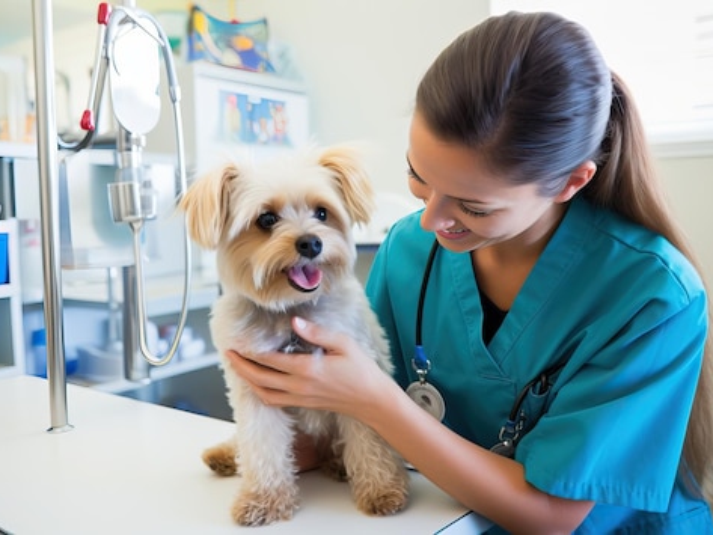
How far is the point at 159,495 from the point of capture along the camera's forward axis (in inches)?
34.6

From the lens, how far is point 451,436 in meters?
0.85

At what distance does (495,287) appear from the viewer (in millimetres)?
1073

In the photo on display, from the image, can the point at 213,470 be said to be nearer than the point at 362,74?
Yes

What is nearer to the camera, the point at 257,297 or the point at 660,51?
the point at 257,297

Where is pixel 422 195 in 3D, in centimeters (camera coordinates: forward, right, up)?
(97, 10, 11)

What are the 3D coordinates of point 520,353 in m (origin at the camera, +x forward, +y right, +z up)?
(0.97, 0.25, -0.13)

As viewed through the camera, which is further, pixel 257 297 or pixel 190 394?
pixel 190 394

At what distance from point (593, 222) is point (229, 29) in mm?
2373

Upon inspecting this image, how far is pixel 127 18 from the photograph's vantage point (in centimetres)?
112

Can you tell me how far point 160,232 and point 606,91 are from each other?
1864 mm

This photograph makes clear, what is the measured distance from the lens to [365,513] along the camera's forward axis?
2.71ft

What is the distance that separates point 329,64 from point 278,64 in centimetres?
27

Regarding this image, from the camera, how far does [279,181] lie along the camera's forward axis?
943 millimetres

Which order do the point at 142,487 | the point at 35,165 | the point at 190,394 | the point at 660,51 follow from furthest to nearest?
the point at 190,394 > the point at 660,51 > the point at 35,165 > the point at 142,487

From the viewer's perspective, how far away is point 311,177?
96 cm

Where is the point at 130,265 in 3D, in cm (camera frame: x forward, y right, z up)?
(201, -72, 0)

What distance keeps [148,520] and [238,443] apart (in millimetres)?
153

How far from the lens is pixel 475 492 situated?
81 centimetres

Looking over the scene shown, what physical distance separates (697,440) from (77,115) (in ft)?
9.13

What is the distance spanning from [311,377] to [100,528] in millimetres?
320

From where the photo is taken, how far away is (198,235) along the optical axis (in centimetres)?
92

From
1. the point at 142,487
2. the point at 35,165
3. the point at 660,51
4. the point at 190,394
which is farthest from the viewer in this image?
the point at 190,394
